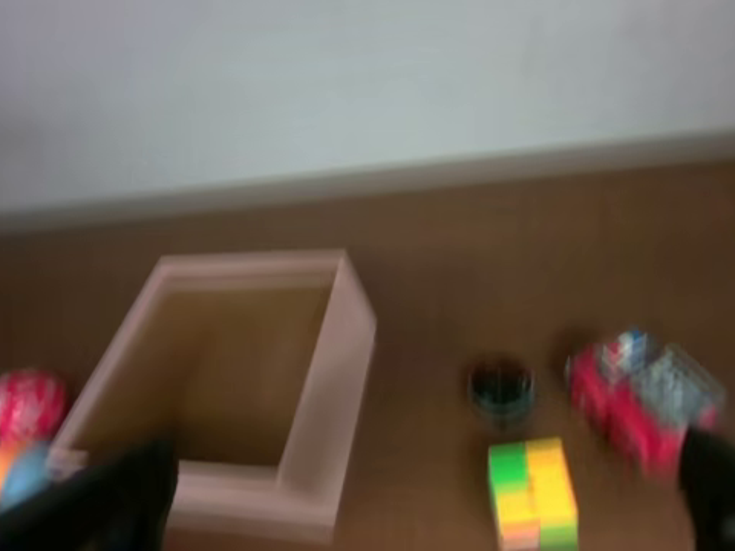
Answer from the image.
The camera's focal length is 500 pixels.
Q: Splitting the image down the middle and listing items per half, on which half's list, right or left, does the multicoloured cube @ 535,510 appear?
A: Right.
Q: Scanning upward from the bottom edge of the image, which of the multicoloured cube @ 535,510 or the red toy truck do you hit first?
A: The multicoloured cube.
